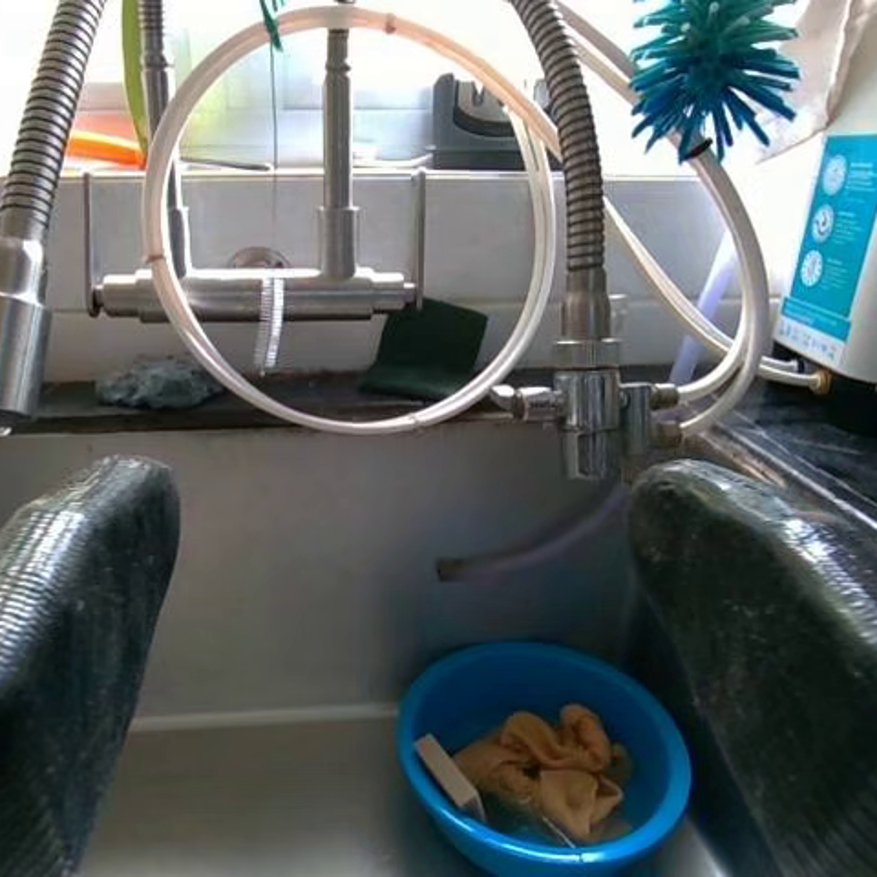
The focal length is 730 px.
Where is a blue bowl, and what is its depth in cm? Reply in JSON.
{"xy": [475, 686], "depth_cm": 48.4}
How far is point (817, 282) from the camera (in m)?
0.409
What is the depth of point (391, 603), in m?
0.486
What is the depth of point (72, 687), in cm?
6.5
